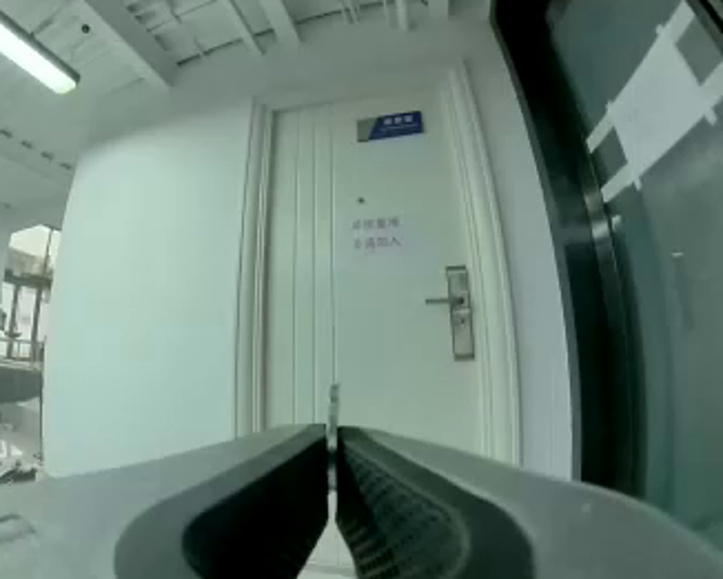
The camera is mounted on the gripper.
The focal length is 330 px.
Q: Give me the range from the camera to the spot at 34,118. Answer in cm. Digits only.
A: 172.4
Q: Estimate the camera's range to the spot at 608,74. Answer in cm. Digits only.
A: 75.8
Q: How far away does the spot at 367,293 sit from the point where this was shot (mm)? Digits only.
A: 1253
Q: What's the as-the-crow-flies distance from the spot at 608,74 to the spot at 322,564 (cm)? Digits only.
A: 188.2
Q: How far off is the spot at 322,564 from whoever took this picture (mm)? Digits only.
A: 1067
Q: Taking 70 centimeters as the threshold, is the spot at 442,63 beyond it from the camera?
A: Yep
